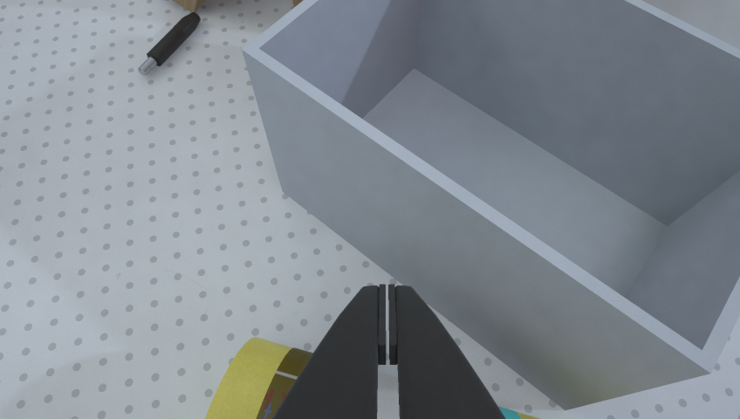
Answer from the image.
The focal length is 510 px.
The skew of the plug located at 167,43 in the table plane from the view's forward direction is 27 deg.
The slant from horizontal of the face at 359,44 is 90 deg.
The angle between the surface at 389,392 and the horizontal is 47 deg.
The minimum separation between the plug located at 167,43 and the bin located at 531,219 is 11 centimetres.
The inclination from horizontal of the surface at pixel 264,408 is 9 deg.
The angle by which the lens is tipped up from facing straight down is 27 deg.
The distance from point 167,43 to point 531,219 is 22 centimetres.
